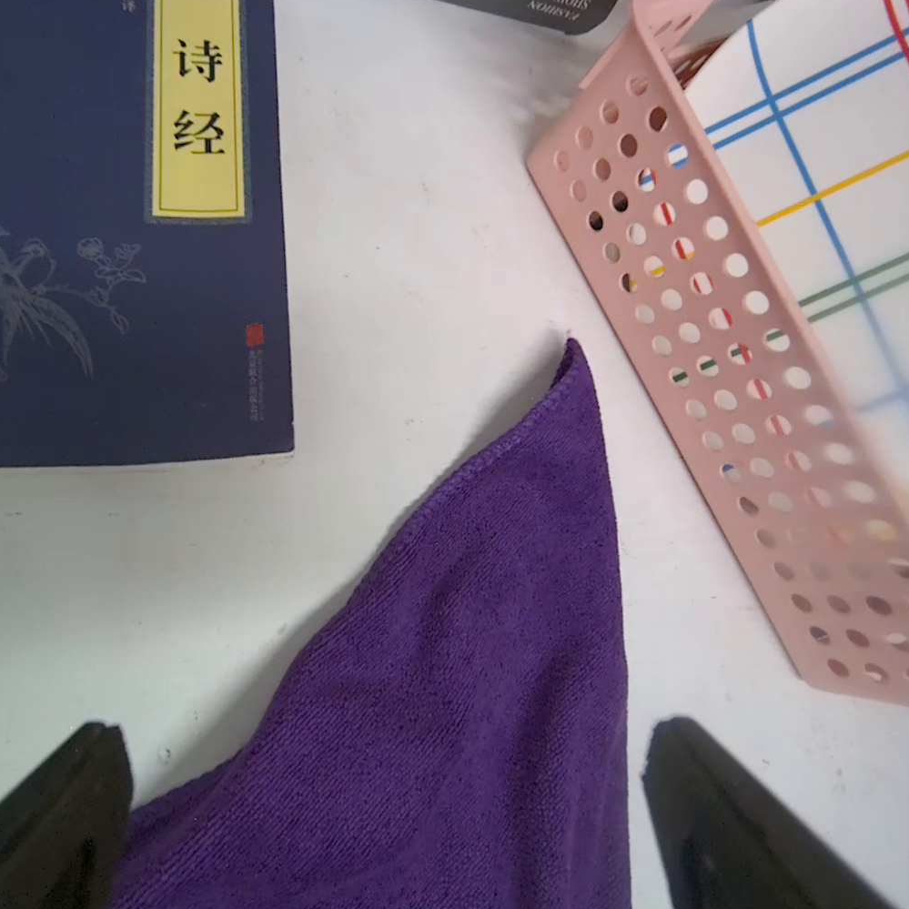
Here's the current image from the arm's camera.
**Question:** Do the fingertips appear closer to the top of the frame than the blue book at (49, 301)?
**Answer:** No.

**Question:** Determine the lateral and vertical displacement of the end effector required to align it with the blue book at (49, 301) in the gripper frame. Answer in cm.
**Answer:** Move 10 centimetres to the left and 3 centimetres up.

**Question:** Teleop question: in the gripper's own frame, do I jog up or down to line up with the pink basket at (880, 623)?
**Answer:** It's down.

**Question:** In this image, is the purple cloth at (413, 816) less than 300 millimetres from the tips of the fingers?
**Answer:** Yes

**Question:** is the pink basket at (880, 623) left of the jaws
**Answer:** No

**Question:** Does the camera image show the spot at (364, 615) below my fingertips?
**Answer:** No.

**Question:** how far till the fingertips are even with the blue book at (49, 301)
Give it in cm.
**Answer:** Roughly 12 centimetres ahead of the tips.

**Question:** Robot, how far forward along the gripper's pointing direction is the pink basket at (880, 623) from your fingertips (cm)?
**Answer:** 11 centimetres in the pointing direction.

